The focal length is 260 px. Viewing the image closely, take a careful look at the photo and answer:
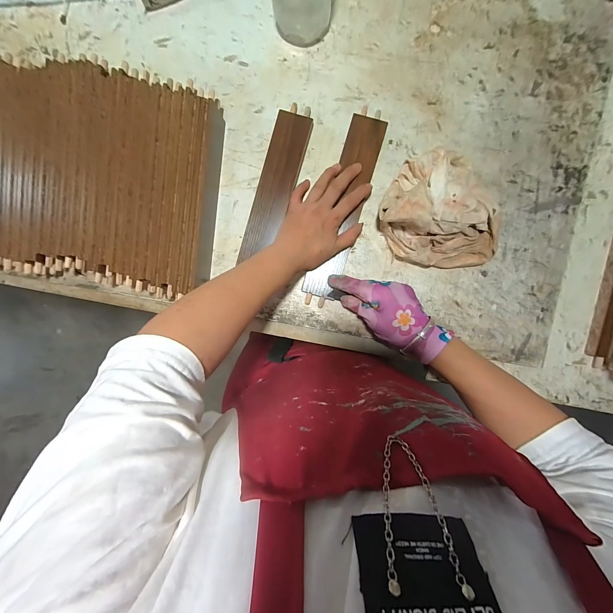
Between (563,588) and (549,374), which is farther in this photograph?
(549,374)

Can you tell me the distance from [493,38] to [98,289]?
68.9 cm

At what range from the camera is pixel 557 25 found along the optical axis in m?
0.36

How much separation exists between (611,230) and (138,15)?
0.76 metres

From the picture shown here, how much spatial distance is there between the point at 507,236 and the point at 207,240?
0.44 metres

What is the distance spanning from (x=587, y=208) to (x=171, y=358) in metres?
0.58

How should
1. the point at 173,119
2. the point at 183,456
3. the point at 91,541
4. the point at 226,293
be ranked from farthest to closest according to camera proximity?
1. the point at 173,119
2. the point at 226,293
3. the point at 183,456
4. the point at 91,541

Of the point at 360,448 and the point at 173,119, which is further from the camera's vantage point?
the point at 173,119

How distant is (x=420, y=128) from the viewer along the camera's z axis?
376mm

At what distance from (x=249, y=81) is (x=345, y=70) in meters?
0.14

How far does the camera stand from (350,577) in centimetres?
12.7

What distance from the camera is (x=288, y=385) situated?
268 millimetres

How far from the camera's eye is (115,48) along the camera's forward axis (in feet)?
1.26

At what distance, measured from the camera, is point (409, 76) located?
1.219ft

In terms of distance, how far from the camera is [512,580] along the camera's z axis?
13.7 centimetres

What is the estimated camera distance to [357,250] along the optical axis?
389mm

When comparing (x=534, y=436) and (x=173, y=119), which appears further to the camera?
(x=173, y=119)

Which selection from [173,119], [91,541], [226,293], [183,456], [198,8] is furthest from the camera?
[198,8]

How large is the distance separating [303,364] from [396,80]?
419mm

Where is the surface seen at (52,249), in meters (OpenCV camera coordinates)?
(-0.353, -0.080, 0.363)

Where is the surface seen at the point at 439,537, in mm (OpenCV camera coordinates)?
(74, 128, 145)

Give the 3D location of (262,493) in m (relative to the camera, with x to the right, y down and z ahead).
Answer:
(-0.025, 0.105, 0.147)

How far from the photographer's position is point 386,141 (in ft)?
1.24
